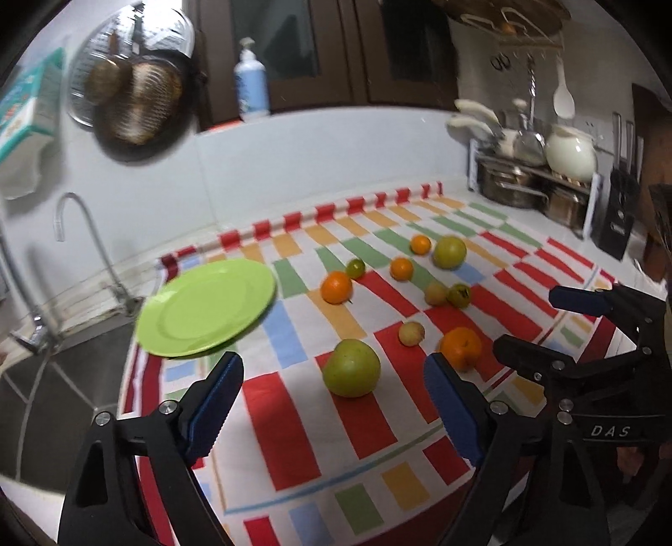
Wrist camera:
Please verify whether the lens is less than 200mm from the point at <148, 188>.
No

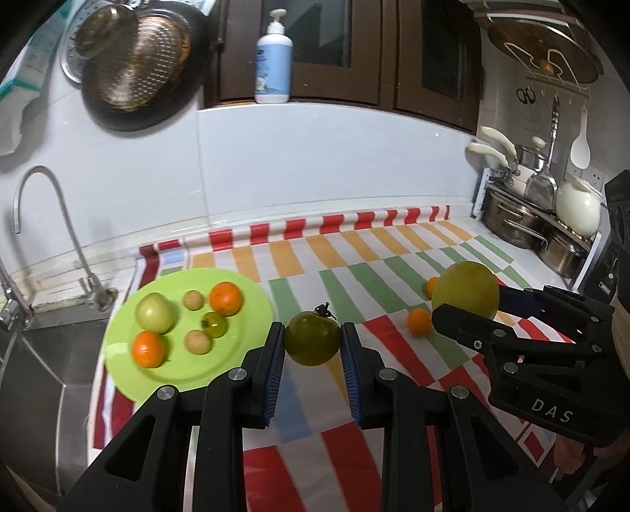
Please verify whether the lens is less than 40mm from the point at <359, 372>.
No

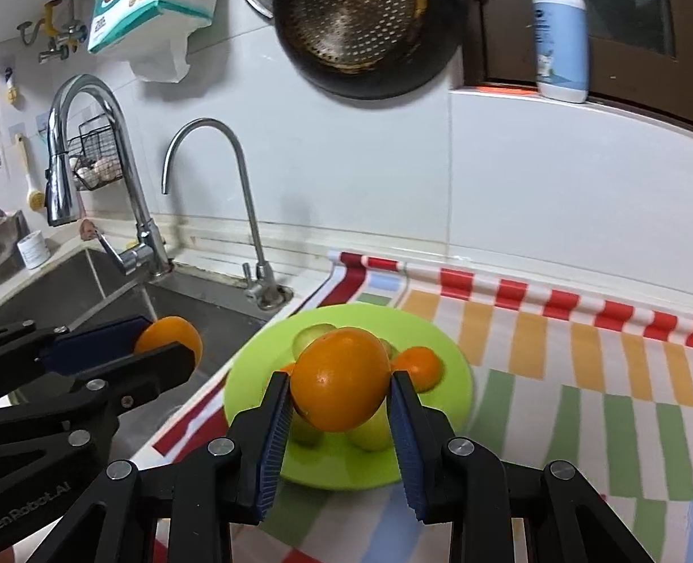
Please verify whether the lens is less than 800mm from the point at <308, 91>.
Yes

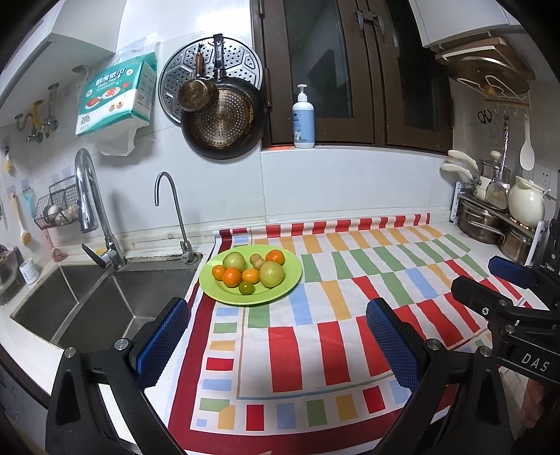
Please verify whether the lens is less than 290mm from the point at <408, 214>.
No

